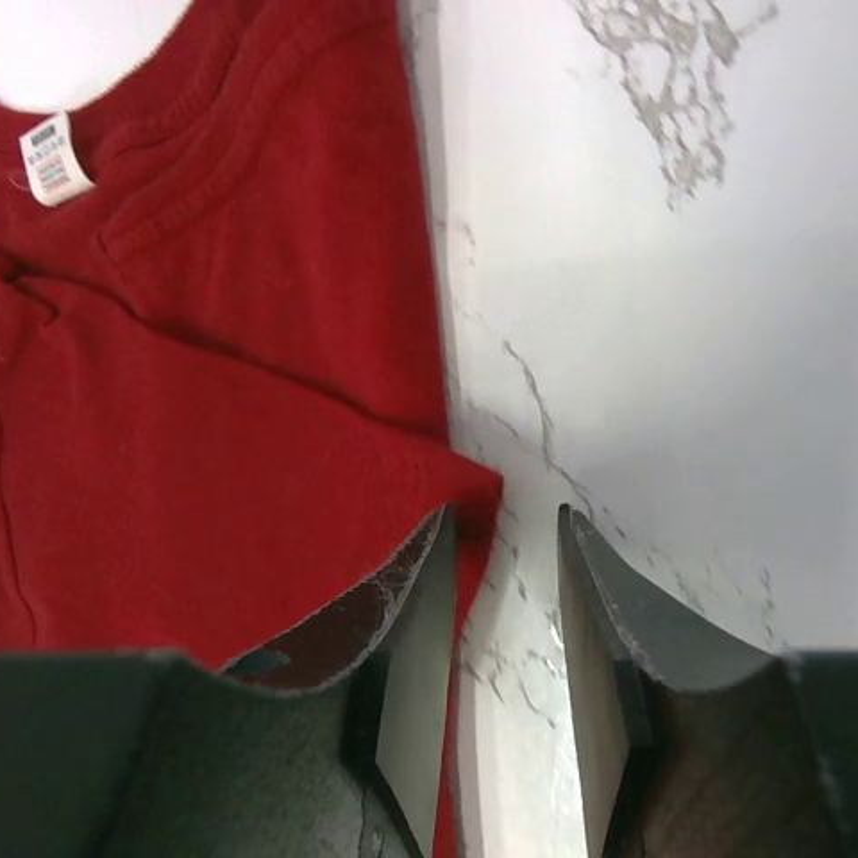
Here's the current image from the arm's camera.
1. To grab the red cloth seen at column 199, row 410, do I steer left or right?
Left.
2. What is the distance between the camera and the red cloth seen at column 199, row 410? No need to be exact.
Approximately 0.19 metres.
